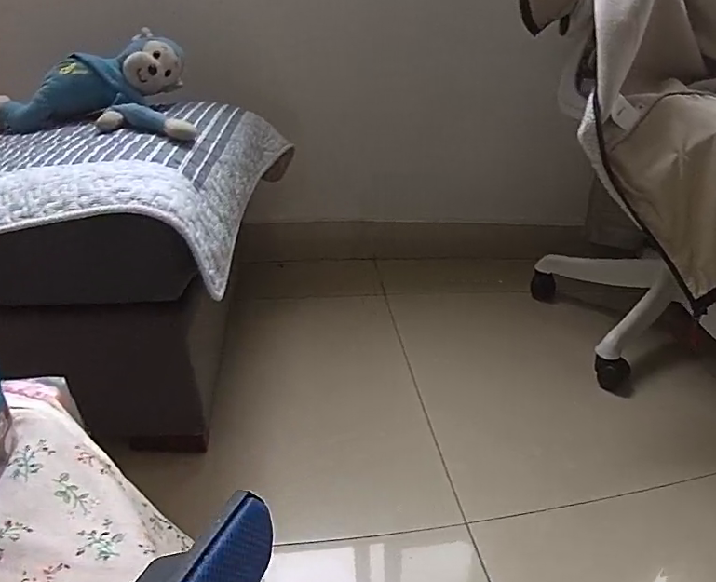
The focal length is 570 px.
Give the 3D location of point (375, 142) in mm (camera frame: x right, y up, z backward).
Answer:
(28, 316, -1204)

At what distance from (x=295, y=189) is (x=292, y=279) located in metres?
0.194

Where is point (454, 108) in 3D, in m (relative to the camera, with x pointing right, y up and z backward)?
(0.193, 0.394, -1.185)

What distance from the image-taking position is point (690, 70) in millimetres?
749

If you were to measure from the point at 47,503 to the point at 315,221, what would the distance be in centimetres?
96.6

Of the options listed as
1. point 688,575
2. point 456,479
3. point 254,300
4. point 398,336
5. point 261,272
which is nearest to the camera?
point 688,575

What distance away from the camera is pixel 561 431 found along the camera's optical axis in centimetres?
81.7

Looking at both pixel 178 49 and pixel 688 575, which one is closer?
pixel 688 575

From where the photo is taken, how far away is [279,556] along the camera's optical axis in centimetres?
62.7

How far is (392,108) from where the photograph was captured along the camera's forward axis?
1.172 metres

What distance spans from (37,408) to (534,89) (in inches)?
44.30

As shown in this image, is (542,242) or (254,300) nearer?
(254,300)

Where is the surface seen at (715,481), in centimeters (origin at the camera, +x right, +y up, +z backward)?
(52.5, -28.7, -70.5)

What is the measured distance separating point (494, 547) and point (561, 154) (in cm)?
94.0

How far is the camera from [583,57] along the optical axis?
0.979m

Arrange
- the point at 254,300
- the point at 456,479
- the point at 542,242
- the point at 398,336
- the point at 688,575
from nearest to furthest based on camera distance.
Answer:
the point at 688,575
the point at 456,479
the point at 398,336
the point at 254,300
the point at 542,242

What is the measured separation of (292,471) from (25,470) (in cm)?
42.1

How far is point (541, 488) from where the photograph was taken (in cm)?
71.8

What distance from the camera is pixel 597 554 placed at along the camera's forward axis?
61.7cm

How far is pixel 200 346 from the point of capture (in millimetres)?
737

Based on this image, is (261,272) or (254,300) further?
(261,272)

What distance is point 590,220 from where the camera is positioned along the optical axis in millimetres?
1307

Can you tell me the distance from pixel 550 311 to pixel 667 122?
54.5cm
